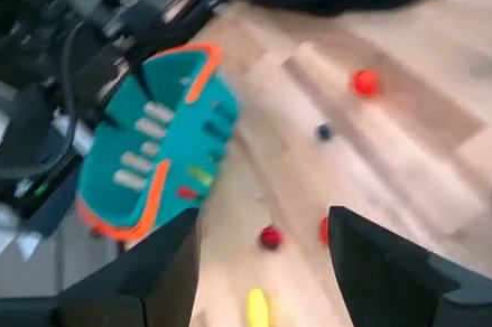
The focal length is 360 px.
Hit the red berry at x=365, y=80 sideways toward the farthest side edge of the frame. Which way is that, right or left?
(A) right
(B) left
Answer: B
With x increasing rightward in the image, would sorting the list [the red berry at x=365, y=80, the yellow toy at x=258, y=309] by ascending x leave it unchanged?
(A) yes
(B) no
Answer: B
